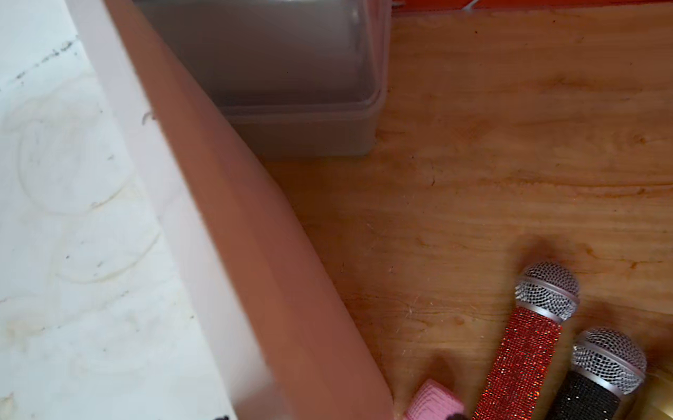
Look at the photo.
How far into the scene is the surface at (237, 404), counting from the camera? 8.8cm
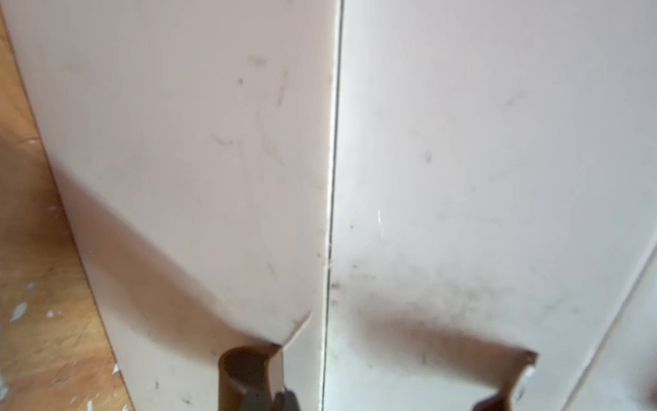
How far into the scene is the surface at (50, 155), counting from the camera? 8.3cm
